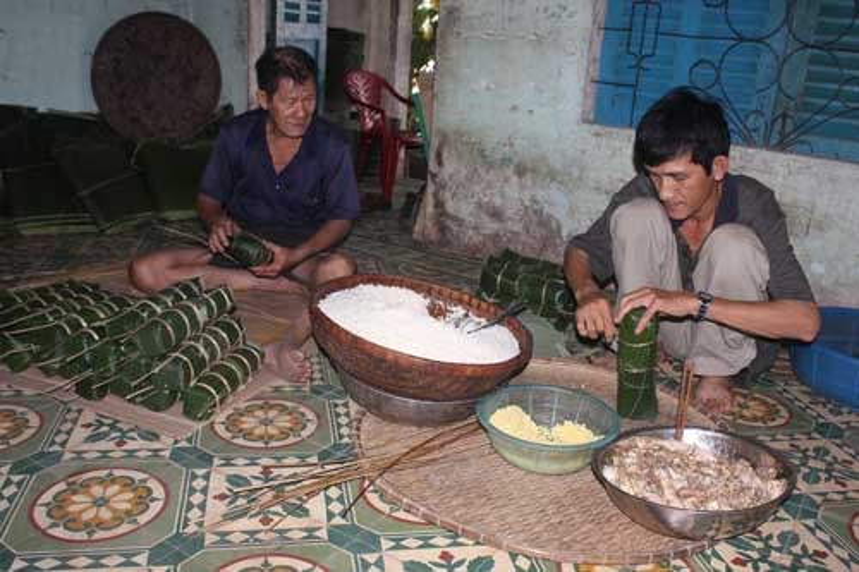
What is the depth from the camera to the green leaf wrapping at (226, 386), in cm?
268.4
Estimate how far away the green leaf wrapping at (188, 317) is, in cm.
272.5
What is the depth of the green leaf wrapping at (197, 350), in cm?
270.9
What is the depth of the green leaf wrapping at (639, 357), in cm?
257.4
